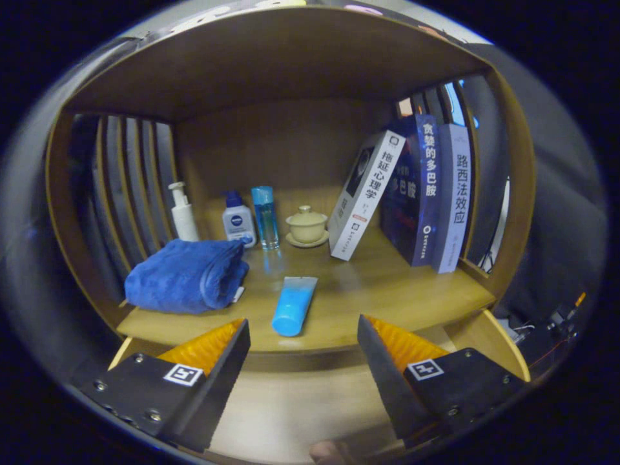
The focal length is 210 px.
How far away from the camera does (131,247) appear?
265 millimetres

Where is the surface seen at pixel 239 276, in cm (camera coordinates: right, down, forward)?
(-10.7, 7.7, 30.3)

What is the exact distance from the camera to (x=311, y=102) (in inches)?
15.56

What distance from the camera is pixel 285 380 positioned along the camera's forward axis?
0.720 feet

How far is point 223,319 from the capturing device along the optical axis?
0.22 m

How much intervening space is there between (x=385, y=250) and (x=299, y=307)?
9.04 inches

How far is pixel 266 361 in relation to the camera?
250mm

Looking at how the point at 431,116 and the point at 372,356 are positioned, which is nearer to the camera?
the point at 372,356

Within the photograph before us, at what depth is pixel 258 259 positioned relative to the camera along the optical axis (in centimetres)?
38.4

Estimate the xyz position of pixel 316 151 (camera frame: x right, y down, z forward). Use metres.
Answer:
(0.015, -0.210, 0.446)

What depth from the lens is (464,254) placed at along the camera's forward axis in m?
0.27

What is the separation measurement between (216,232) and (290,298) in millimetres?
361

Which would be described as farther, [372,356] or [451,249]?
[451,249]

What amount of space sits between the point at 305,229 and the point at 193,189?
30.5 cm

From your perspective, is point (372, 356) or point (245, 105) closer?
point (372, 356)

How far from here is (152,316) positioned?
0.703ft

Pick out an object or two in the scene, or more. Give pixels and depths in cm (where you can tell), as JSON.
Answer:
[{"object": "pump bottle", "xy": [183, 213], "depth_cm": 38.5}, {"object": "shelf", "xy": [273, 64]}, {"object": "towel", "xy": [186, 276], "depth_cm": 22.9}, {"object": "lidded cup", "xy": [307, 225], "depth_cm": 40.7}, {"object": "flask", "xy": [238, 221], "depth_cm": 43.7}, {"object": "worktop", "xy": [376, 294], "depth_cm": 25.8}]

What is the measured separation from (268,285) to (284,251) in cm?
12.1
